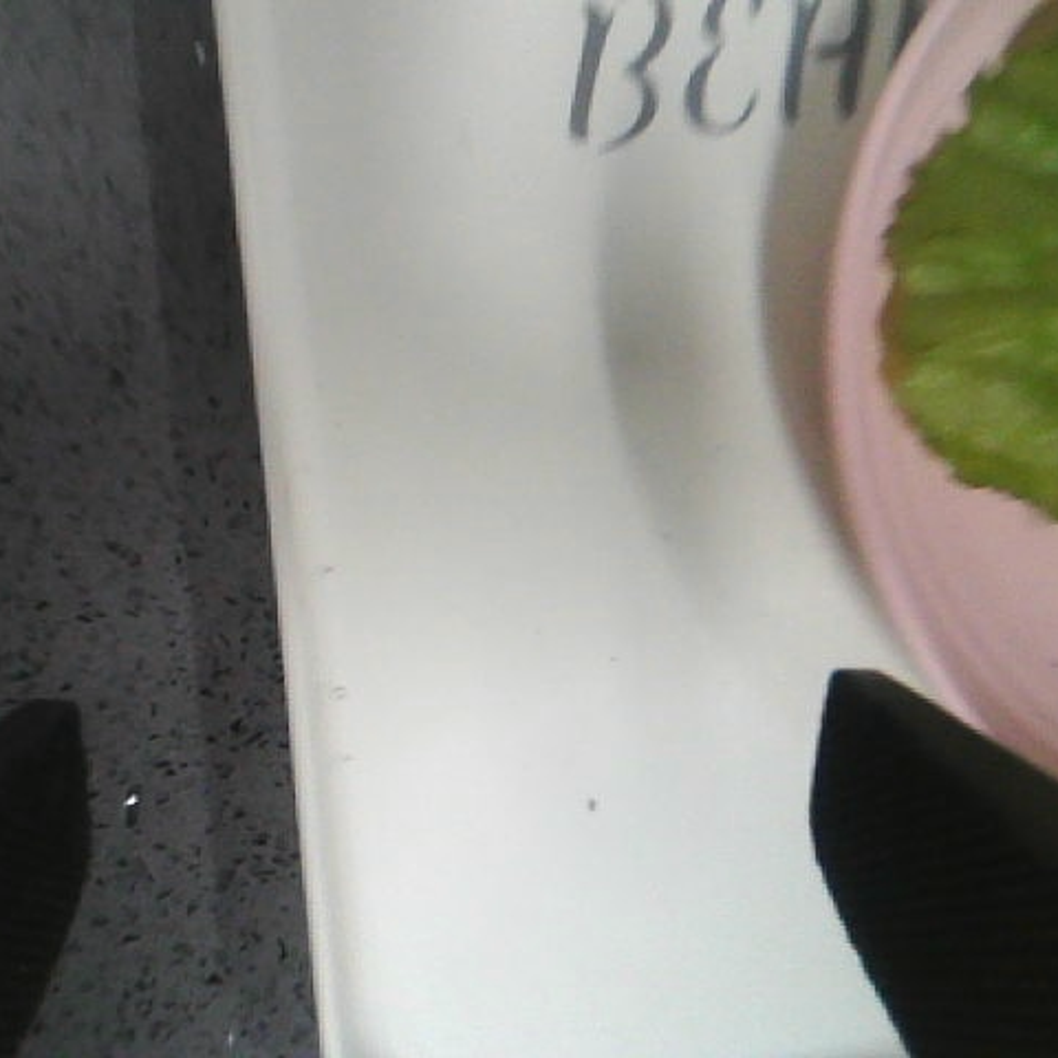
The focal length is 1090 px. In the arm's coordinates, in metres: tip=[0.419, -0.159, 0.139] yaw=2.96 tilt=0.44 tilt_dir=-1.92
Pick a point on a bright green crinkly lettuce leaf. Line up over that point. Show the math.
Bright green crinkly lettuce leaf: at (1030, 243)
Spot straight below the gripper: (403, 675)
Gap right in the picture ≈ 0.107 m
Gap up in the picture ≈ 0.077 m
Picture right, in the arm's axes = (cos(yaw), sin(yaw)) = (cos(2.96), sin(2.96)) = (-0.984, 0.181)
Picture up, in the arm's axes = (-sin(yaw), cos(yaw)) = (-0.181, -0.984)
Move = gap right × picture right + gap up × picture up = 0.107 × (-0.984, 0.181) + 0.077 × (-0.181, -0.984) = (-0.119, -0.056) m
Target = tip + move = (0.419, -0.159) + (-0.119, -0.056) = (0.300, -0.215) m
Distance to move = √((-0.119)² + (-0.056)²) = 0.132 m
Lined up before the move (within 0.02 m)? 0.132 ≥ 0.02, so no
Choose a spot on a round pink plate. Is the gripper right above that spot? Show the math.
Round pink plate: at (1039, 651)
Spot straight below the gripper: (403, 675)
Gap right in the picture ≈ 0.113 m
Gap up in the picture ≈ 0.005 m
Picture right, in the arm's axes = (cos(yaw), sin(yaw)) = (cos(2.96), sin(2.96)) = (-0.984, 0.181)
Picture up, in the arm's axes = (-sin(yaw), cos(yaw)) = (-0.181, -0.984)
Move = gap right × picture right + gap up × picture up = 0.113 × (-0.984, 0.181) + 0.005 × (-0.181, -0.984) = (-0.112, 0.016) m
Target = tip + move = (0.419, -0.159) + (-0.112, 0.016) = (0.307, -0.143) m
Distance to move = √((-0.112)² + 0.016²) = 0.113 m
Lined up (within 0.02 m)? 0.113 ≥ 0.02, so no
